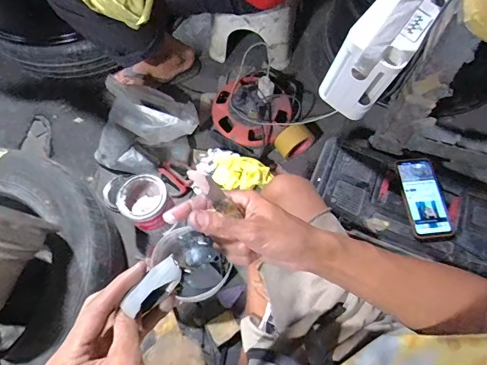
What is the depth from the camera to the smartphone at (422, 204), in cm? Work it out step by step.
Opposite edges: (413, 159), (435, 239)
Real span across the view ≈ 16.0 cm
Span in pixels = √((435 − 413)² + (239 − 159)²) = 83 px
Focal length ≈ 360 px
Depth = focal length × real span ÷ span in pixels = 360 × 16.0 ÷ 83 = 69.4 cm
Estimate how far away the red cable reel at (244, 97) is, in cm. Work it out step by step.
Opposite edges: (211, 111), (298, 111)
Real span across the view ≈ 21.8 cm
Span in pixels = 298 − 211 = 87 px
Depth = focal length × real span ÷ span in pixels = 360 × 21.8 ÷ 87 = 90.2 cm
